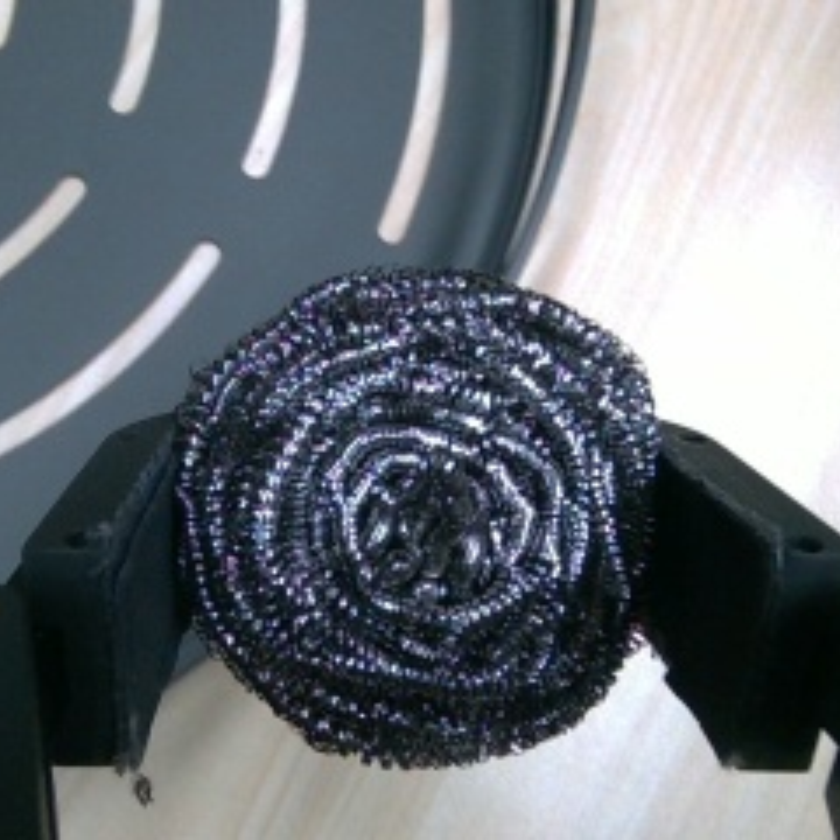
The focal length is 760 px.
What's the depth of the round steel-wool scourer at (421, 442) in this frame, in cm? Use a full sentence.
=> Measured from the camera, the round steel-wool scourer at (421, 442) is 8.3 centimetres away.
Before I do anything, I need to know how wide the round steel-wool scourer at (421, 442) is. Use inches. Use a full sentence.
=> Measured across, the round steel-wool scourer at (421, 442) comes to 2.1 inches.
